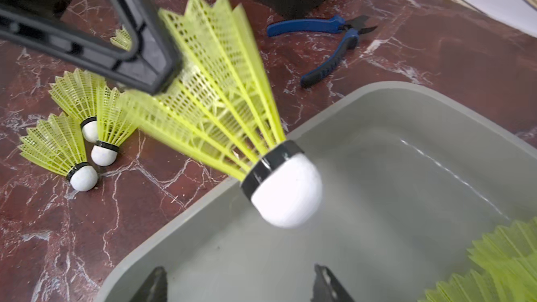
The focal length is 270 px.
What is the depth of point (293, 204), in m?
0.087
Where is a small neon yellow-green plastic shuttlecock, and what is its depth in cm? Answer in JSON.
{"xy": [214, 116], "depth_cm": 9.5}
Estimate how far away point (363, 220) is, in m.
0.254
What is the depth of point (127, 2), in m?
0.086
